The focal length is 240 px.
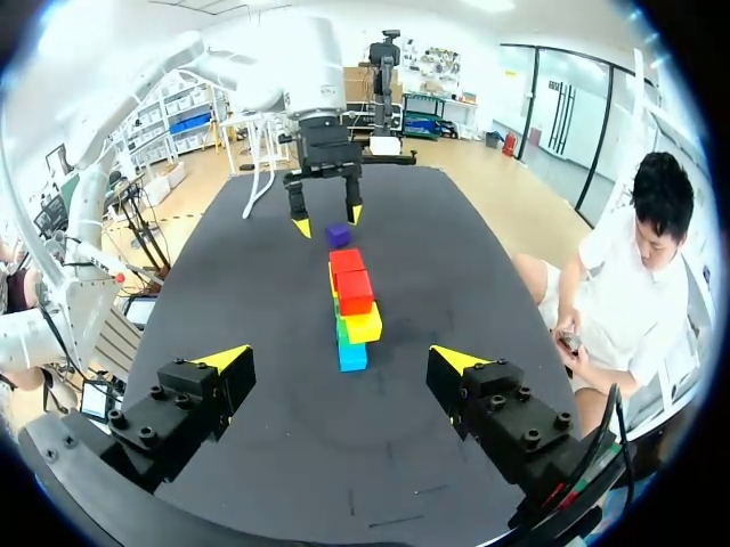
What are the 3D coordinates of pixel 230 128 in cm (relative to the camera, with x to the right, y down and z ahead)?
(-194.7, -225.3, 314.2)

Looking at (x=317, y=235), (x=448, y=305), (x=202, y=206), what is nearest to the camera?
(x=448, y=305)

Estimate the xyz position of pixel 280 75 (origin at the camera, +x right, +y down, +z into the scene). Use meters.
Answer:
(-0.104, -0.284, 0.267)

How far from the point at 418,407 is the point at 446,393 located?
196mm

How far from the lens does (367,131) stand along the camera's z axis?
3.339 m

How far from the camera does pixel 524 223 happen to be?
186.1 centimetres

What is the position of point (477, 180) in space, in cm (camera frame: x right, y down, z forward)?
(150.6, -100.3, 244.3)

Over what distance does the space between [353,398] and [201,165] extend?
381.3 centimetres

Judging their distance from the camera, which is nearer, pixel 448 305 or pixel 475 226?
pixel 448 305

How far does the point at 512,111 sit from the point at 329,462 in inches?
207.03

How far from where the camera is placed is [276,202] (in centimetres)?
54.4

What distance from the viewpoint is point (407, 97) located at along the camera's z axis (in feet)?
10.583

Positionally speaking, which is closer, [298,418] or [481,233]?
[298,418]

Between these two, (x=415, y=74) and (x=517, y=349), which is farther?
(x=415, y=74)

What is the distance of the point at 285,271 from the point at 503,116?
521.1 cm

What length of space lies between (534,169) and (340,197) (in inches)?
169.38

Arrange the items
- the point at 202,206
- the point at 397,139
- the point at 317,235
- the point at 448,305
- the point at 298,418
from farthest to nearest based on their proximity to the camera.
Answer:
the point at 397,139 → the point at 202,206 → the point at 317,235 → the point at 448,305 → the point at 298,418

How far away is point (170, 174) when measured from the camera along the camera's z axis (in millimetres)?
2280

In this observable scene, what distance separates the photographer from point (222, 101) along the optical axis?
2.964 metres

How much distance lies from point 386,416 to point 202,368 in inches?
9.09

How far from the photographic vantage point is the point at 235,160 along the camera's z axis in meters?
2.809

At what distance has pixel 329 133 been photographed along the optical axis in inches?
12.30

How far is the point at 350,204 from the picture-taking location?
401 mm
